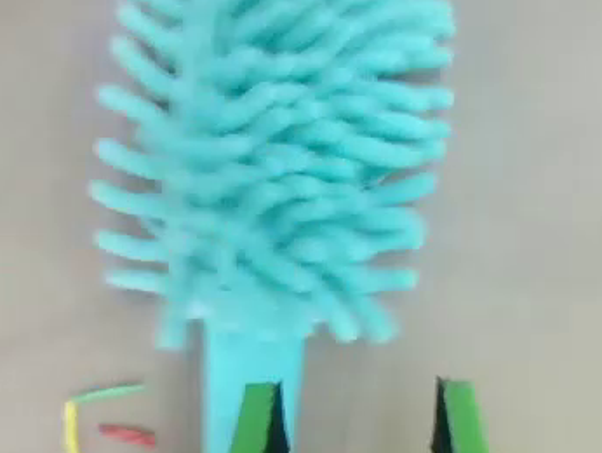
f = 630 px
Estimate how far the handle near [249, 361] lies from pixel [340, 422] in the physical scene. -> About 0.044 meters, straight-line.
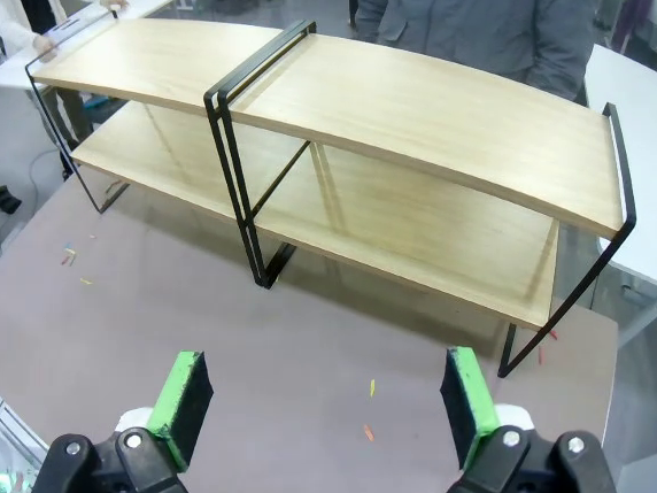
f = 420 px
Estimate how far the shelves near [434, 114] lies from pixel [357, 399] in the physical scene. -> About 0.391 meters, straight-line.
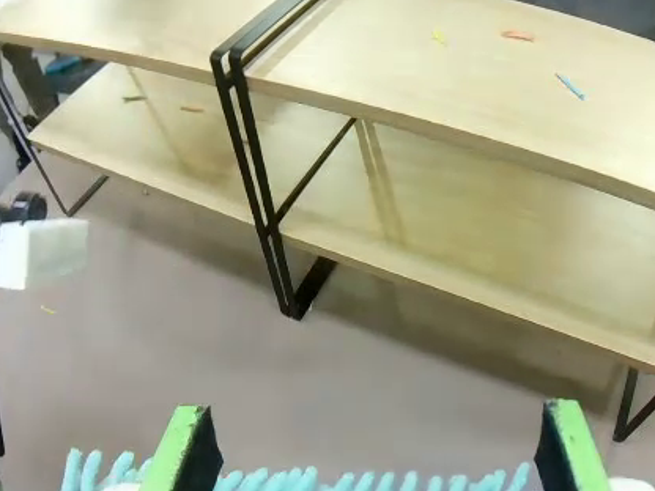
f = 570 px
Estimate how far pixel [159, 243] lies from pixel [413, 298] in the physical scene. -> About 0.354 meters, straight-line.
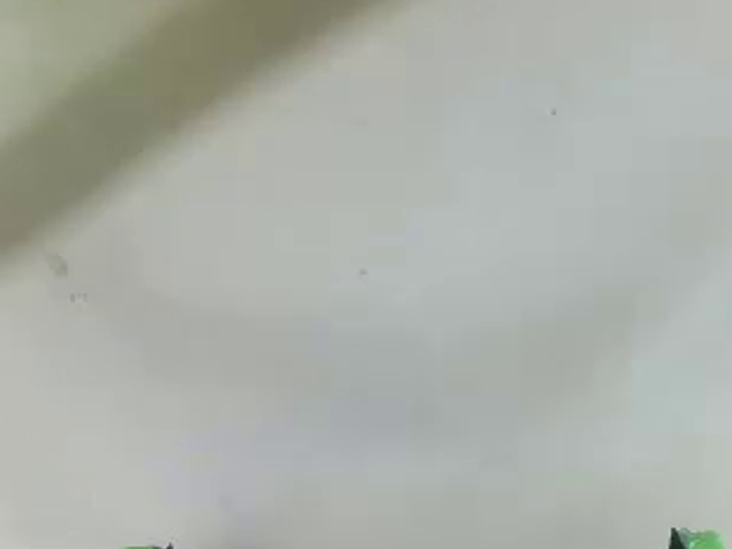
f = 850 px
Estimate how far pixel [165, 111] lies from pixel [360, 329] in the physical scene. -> About 0.094 meters, straight-line.
